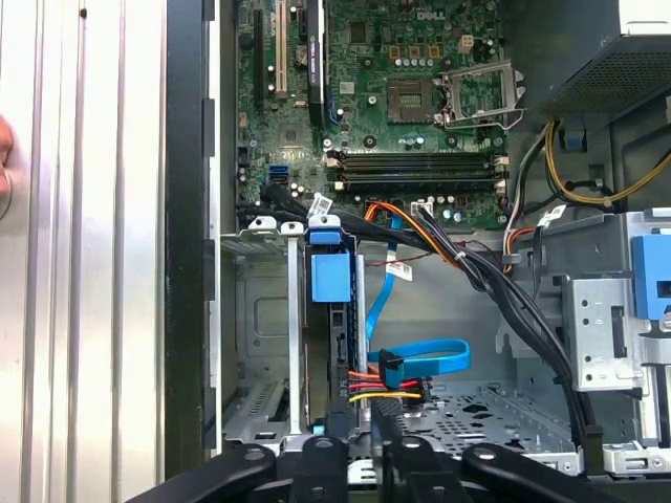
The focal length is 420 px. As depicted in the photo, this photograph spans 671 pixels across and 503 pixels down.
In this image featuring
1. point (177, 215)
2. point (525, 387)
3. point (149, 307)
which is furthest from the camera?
point (149, 307)

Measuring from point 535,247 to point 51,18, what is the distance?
0.49 meters

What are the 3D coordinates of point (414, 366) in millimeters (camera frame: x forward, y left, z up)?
(224, -44, -59)

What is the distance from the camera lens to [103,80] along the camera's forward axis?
15.57 inches

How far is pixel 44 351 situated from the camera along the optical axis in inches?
14.69

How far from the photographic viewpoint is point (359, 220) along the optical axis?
0.992ft

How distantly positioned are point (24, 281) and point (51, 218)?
6.2 centimetres

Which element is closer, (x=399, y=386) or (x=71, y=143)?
(x=399, y=386)

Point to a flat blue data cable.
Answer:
(448, 364)

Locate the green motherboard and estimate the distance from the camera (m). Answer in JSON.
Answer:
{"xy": [409, 95], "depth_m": 0.380}

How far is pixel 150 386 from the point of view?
37.5 cm

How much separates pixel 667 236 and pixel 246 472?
0.24 m

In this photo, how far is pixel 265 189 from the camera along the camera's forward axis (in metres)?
0.34

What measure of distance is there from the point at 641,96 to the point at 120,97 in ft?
1.49

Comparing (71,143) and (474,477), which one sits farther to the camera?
(71,143)

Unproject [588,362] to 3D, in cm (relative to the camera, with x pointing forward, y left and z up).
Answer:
(22.3, -13.8, -5.7)

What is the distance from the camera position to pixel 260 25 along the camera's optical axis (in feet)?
1.24

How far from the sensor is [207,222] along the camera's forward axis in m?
0.22

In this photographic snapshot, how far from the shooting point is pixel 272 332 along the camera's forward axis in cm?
37.7
